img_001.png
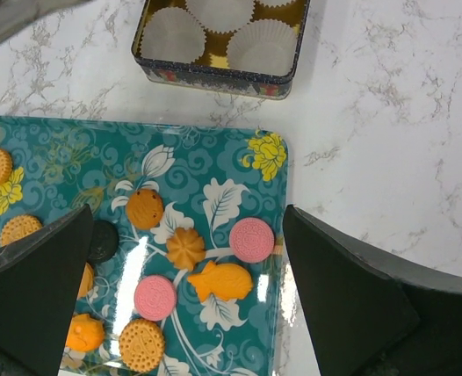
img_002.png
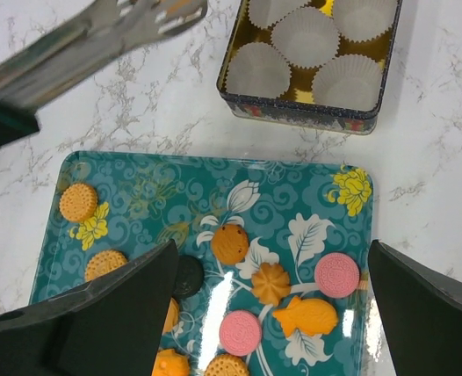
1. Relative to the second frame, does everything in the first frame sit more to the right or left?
left
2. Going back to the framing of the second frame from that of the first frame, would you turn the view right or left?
left
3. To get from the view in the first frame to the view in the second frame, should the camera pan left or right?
left
